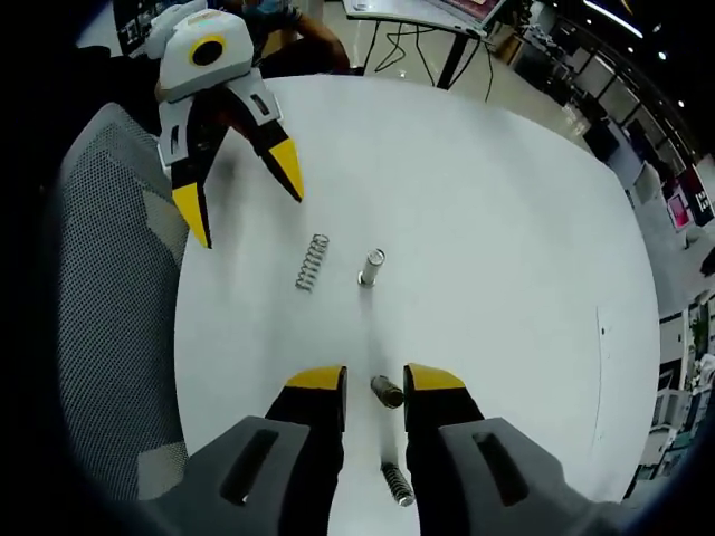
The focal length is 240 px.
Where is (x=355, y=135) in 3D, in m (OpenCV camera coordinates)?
(-0.014, -0.172, 0.281)

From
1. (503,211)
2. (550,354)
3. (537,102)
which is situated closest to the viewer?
(550,354)

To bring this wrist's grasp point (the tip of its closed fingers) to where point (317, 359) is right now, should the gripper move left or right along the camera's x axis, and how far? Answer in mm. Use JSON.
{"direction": "left", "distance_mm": 45}

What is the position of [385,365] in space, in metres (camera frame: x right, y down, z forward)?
(0.017, 0.087, 0.191)

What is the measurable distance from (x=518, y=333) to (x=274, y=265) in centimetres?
26.7

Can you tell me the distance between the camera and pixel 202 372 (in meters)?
0.17

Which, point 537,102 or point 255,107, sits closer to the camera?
point 255,107

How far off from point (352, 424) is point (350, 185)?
23.9 centimetres

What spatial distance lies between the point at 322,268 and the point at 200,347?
14.4 cm

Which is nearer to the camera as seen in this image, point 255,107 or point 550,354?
point 255,107

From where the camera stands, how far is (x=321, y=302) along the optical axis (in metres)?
0.20

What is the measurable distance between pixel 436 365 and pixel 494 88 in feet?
9.62

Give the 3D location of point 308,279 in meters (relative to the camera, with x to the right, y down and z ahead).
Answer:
(-0.051, 0.013, 0.209)

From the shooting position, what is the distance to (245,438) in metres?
0.05

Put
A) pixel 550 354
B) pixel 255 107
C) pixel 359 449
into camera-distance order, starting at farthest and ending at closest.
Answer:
pixel 550 354, pixel 359 449, pixel 255 107

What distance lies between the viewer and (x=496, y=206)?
27.2 cm

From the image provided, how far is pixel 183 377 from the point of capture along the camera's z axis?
160 millimetres

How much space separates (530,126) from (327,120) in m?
0.47

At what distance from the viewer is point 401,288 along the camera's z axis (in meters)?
0.22

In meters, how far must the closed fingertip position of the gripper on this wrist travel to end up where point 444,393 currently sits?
0.05

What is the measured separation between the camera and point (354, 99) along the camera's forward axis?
31.4cm

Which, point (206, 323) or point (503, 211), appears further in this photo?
point (503, 211)

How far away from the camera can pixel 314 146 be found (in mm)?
267

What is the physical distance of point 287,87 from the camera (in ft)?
1.03

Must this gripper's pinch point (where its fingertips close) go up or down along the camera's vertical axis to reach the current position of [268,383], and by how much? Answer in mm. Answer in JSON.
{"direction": "down", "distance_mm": 40}

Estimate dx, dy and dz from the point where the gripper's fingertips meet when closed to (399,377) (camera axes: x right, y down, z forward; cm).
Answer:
(2.5, 3.6, 6.3)

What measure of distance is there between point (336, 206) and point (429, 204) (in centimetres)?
10.3
